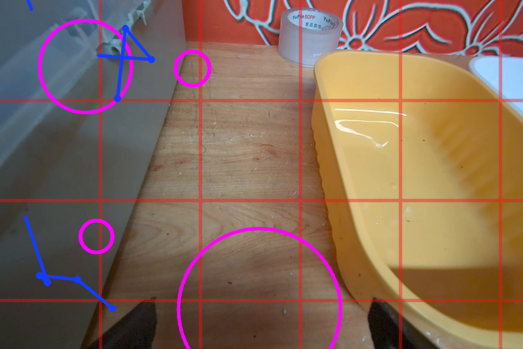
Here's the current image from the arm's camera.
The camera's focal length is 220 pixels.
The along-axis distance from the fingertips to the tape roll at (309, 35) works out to 312 mm.
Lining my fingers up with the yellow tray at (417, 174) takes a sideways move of 157 mm to the right.
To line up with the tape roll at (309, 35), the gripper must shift right.
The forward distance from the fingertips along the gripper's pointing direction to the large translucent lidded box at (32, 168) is 16 mm.
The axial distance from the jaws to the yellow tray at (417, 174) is 137 mm.
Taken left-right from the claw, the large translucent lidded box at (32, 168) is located 89 mm to the left.
